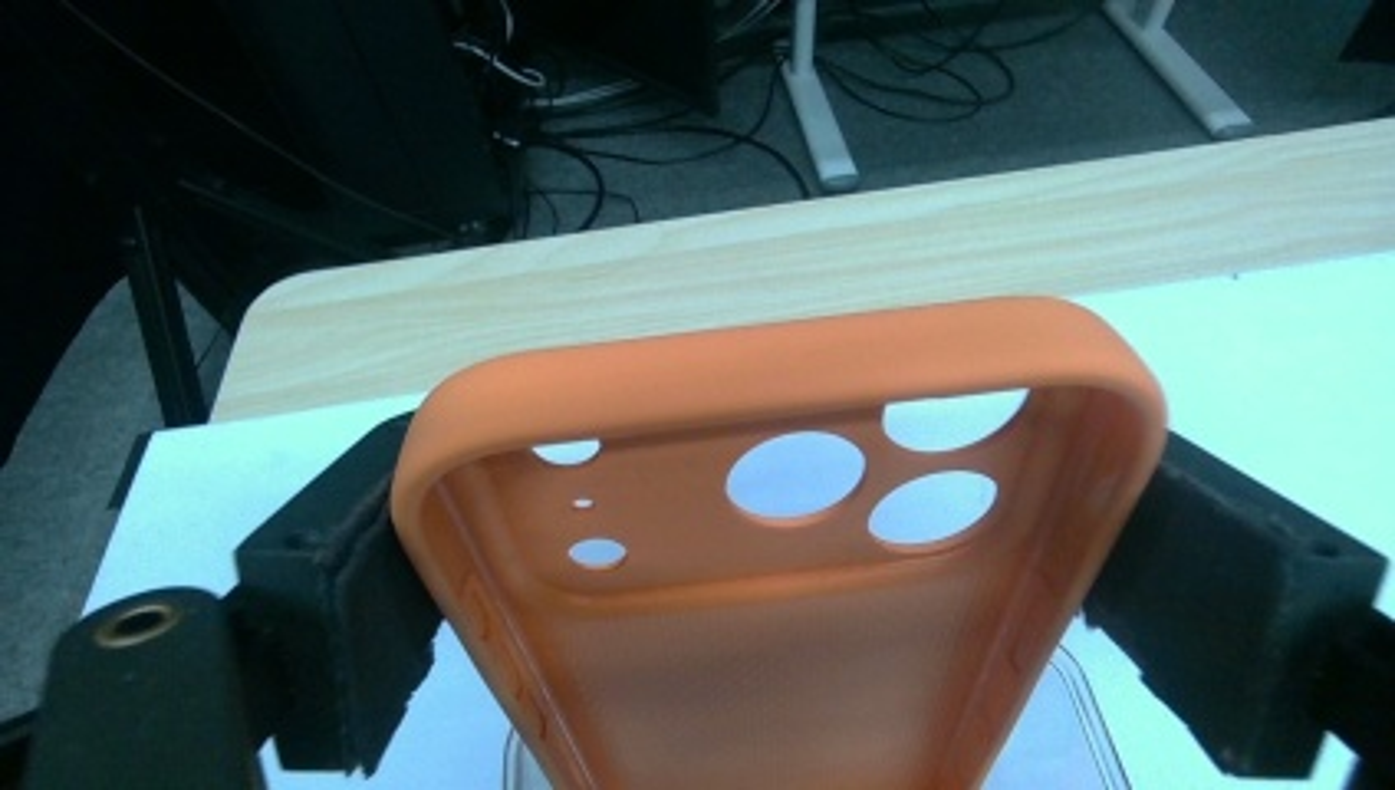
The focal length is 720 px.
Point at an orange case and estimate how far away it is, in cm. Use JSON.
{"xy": [787, 653], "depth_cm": 9.5}
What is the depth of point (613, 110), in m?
1.491
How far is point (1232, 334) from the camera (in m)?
0.245
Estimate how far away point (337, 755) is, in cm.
6.6
